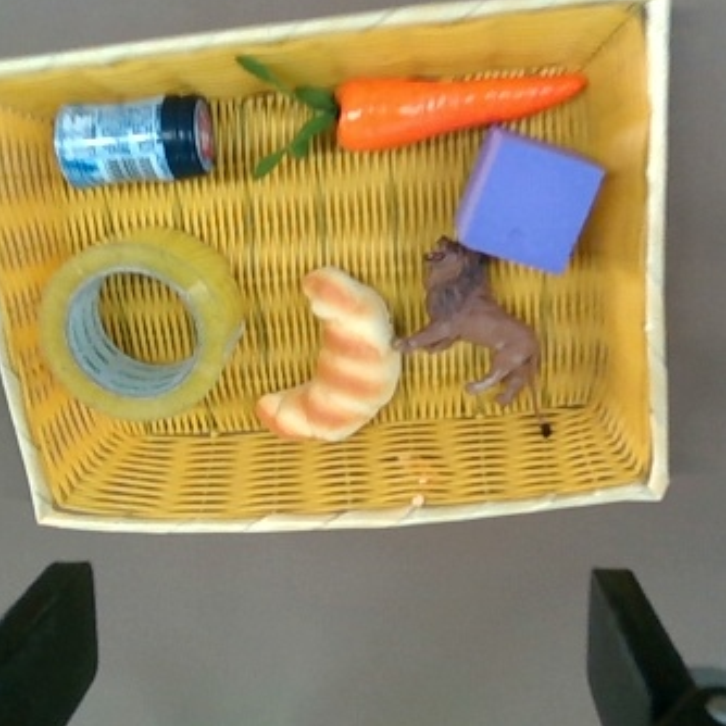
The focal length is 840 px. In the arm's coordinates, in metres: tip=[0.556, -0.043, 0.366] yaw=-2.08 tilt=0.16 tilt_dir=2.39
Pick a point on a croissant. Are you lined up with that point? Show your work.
Croissant: pixel (353, 381)
Spot straight below the gripper: (404, 218)
Gap right in the image ≈ -0.031 m
Gap up in the image ≈ -0.095 m
Image right, in the arm's axes = (cos(yaw), sin(yaw)) = (cos(-2.08), sin(-2.08)) = (-0.487, -0.873)
Image up, in the arm's axes = (-sin(yaw), cos(yaw)) = (0.873, -0.487)
Move = gap right · image right + gap up · image up = -0.031 · (-0.487, -0.873) + (-0.095) · (0.873, -0.487) = (-0.068, 0.073) m
New position = tip + move = (0.556, -0.043) + (-0.068, 0.073) = (0.488, 0.030) m
Distance to move = √((-0.068)² + 0.073²) = 0.100 m
Lined up (within 0.02 m)? 0.100 ≥ 0.02, so no
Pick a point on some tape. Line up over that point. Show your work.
Tape: pixel (131, 387)
Spot straight below the gripper: (404, 218)
Gap right in the image ≈ -0.164 m
Gap up in the image ≈ -0.095 m
Image right, in the arm's axes = (cos(yaw), sin(yaw)) = (cos(-2.08), sin(-2.08)) = (-0.487, -0.873)
Image up, in the arm's axes = (-sin(yaw), cos(yaw)) = (0.873, -0.487)
Move = gap right · image right + gap up · image up = -0.164 · (-0.487, -0.873) + (-0.095) · (0.873, -0.487) = (-0.003, 0.189) m
New position = tip + move = (0.556, -0.043) + (-0.003, 0.189) = (0.553, 0.146) m
Distance to move = √((-0.003)² + 0.189²) = 0.189 m
Lined up before moving (within 0.02 m)? 0.189 ≥ 0.02, so no
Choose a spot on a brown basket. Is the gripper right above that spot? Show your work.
Brown basket: pixel (440, 457)
Spot straight below the gripper: (404, 218)
Gap right in the image ≈ 0.022 m
Gap up in the image ≈ -0.152 m
Image right, in the arm's axes = (cos(yaw), sin(yaw)) = (cos(-2.08), sin(-2.08)) = (-0.487, -0.873)
Image up, in the arm's axes = (-sin(yaw), cos(yaw)) = (0.873, -0.487)
Move = gap right · image right + gap up · image up = 0.022 · (-0.487, -0.873) + (-0.152) · (0.873, -0.487) = (-0.143, 0.055) m
New position = tip + move = (0.556, -0.043) + (-0.143, 0.055) = (0.413, 0.012) m
Distance to move = √((-0.143)² + 0.055²) = 0.153 m
Lined up (within 0.02 m)? 0.153 ≥ 0.02, so no
